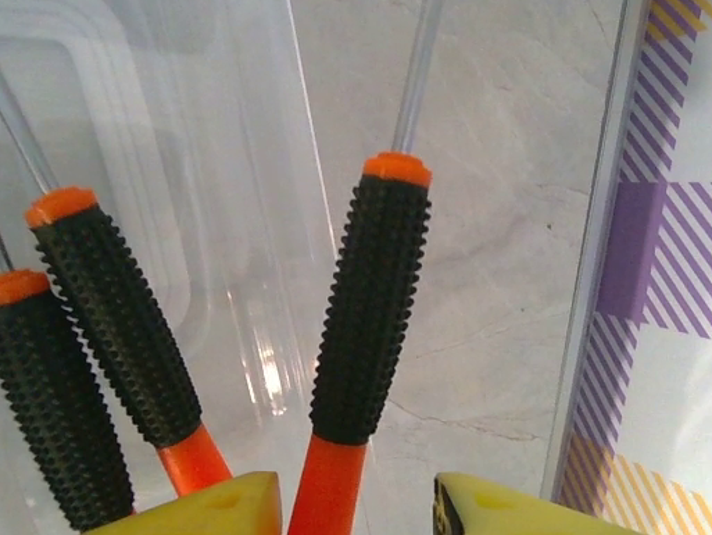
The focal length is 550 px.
i need the depth for the spot at x=535, y=7
25.9 centimetres
I need to know: is the spot at x=414, y=99 over 40 centimetres from the camera? (Y/N)
N
Tell me the distance from the viewpoint to the spot at x=560, y=467.
38.2 centimetres
distance camera the spot at x=501, y=273
27.3 centimetres
The spot at x=369, y=113 or the spot at x=568, y=14: which one is farther away from the camera?
the spot at x=568, y=14
Estimate the true distance between the spot at x=560, y=467 and the spot at x=501, y=273.
19.1 centimetres
What depth would a depth sensor at the camera report for the spot at x=31, y=32?
17.7 centimetres
Length of the straight line joining the spot at x=568, y=14 and the spot at x=535, y=7?
2.1 centimetres
